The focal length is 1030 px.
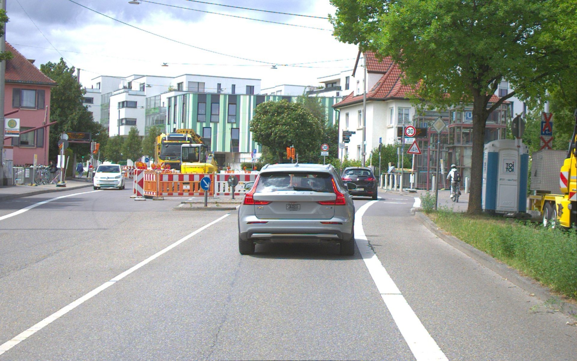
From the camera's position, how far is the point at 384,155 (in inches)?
3077

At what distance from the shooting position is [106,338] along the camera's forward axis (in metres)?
8.73

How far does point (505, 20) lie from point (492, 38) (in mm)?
1462

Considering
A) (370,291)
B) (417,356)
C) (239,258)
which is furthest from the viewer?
(239,258)

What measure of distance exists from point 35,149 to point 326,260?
2585 inches

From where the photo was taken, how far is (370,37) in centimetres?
2894

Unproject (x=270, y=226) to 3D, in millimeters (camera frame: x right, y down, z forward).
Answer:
(-239, 736, 15376)

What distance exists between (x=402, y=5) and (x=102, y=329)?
18452 millimetres

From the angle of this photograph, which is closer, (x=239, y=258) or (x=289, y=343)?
(x=289, y=343)

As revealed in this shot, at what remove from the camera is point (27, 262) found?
50.2ft

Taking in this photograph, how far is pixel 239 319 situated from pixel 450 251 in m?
8.39

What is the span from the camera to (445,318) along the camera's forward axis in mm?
10108

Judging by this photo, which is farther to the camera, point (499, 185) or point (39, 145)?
point (39, 145)

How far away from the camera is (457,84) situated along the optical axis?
2926cm

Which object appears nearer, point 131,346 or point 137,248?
point 131,346

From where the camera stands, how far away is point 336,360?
7932mm

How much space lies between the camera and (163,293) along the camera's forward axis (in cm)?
1184

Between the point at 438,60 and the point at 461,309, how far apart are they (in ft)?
55.8

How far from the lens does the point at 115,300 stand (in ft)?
36.4

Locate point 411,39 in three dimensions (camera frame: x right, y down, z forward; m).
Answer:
(3.25, -3.53, 26.70)

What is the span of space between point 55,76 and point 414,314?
71.9 meters

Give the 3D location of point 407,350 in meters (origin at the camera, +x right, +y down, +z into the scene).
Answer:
(0.98, 1.39, 8.36)

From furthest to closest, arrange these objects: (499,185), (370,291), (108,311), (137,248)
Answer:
(499,185), (137,248), (370,291), (108,311)
